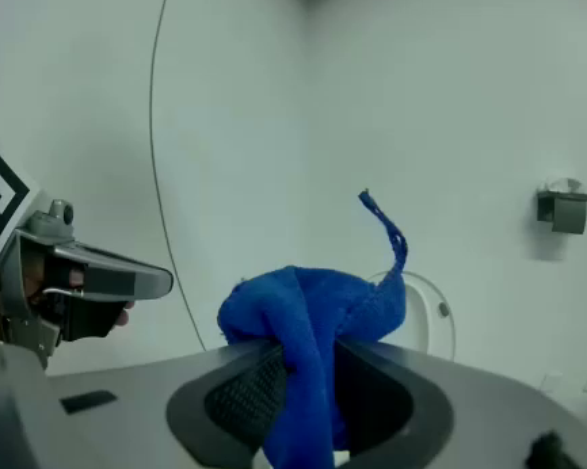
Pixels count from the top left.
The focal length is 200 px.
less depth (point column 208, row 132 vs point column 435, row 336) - Point column 435, row 336.
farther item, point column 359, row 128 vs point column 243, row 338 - Point column 359, row 128.
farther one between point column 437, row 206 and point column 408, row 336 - Point column 437, row 206.
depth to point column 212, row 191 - 74 cm.
